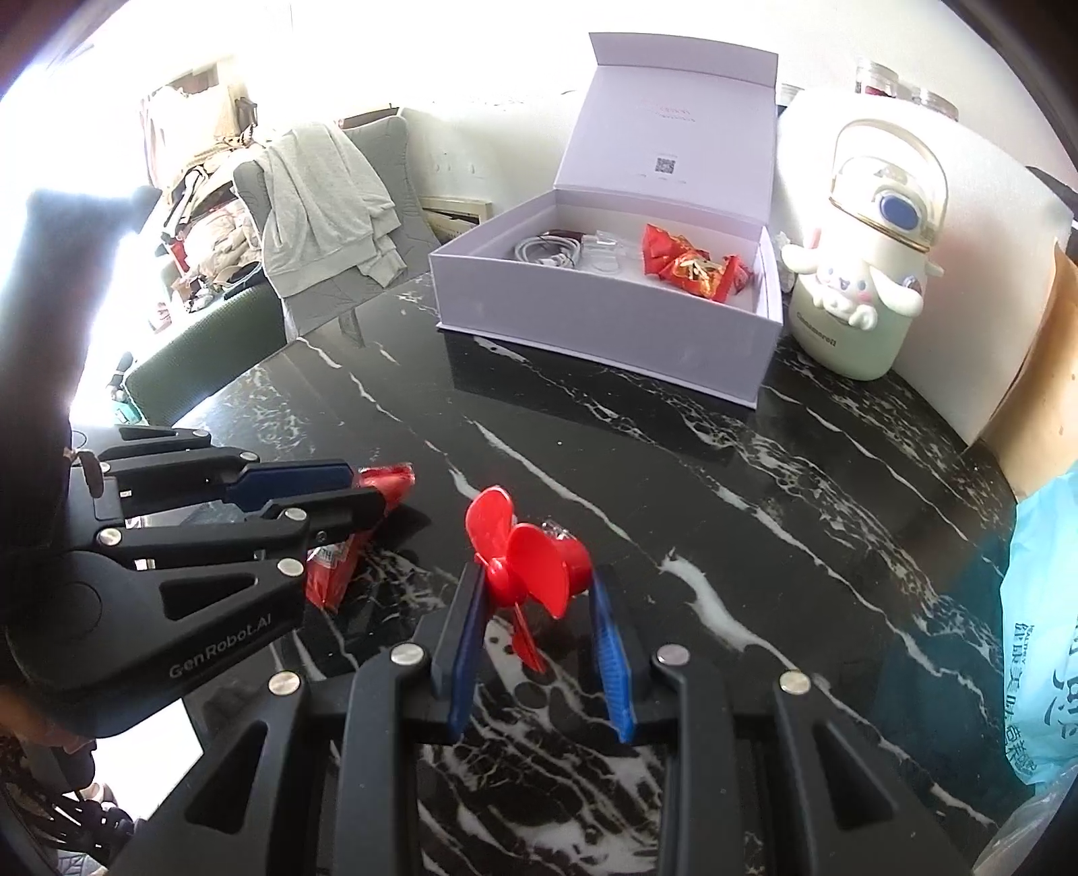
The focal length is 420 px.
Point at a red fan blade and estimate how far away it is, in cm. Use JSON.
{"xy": [533, 558], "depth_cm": 10.1}
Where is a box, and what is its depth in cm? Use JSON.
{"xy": [672, 144], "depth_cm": 32.1}
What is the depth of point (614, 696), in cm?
7.6
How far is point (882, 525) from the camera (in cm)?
16.5
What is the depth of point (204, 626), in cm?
6.0
